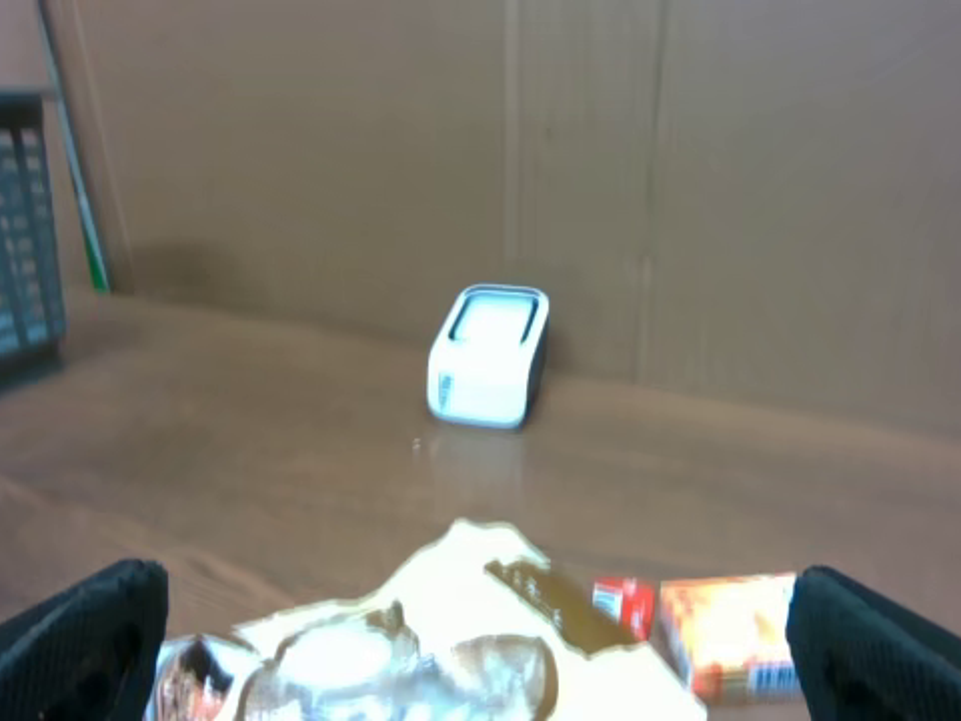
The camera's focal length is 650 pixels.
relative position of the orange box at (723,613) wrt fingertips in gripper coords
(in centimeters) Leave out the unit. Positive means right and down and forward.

12.0, 17.9, 16.9

